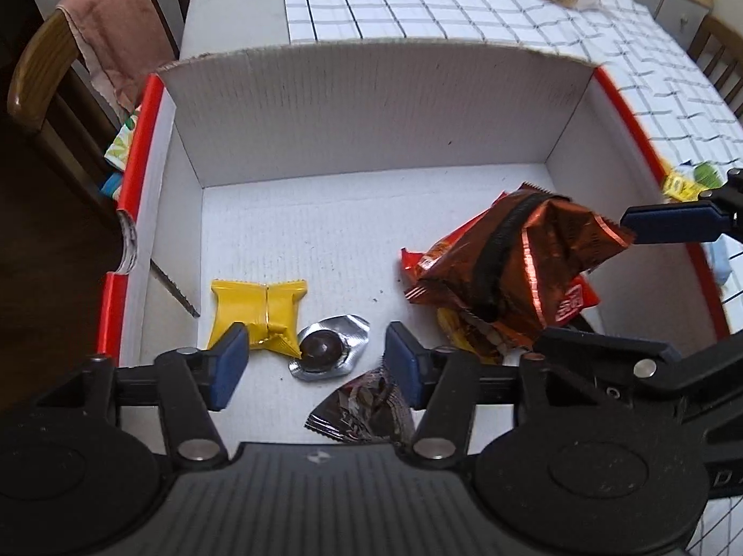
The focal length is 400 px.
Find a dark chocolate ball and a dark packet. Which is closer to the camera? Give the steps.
Dark chocolate ball: pixel (323, 346), depth ~ 21.8 cm
Dark packet: pixel (376, 406), depth ~ 17.3 cm
Depths: 17.3 < 21.8
Closer: dark packet
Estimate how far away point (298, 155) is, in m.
0.269
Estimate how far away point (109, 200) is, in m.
0.593
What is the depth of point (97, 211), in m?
0.574
